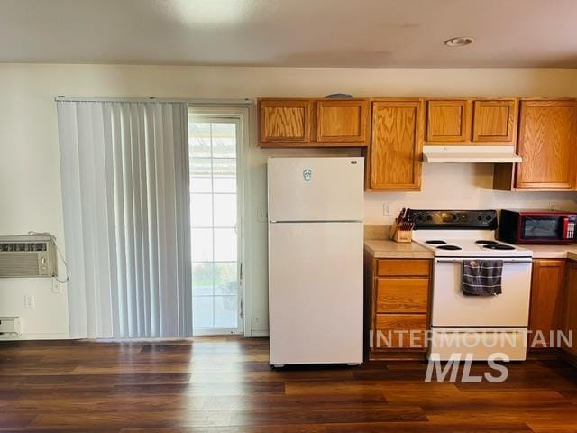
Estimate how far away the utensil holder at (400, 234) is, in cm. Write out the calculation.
Edge pixels: (391, 233), (412, 233)
True size ≈ 17.9 cm
Size in the image = 412 - 391 = 21 px
Focal length ≈ 380 px
Distance from the camera = focal length × true size / size in the image = 380 × 17.9 / 21 = 323.9 cm
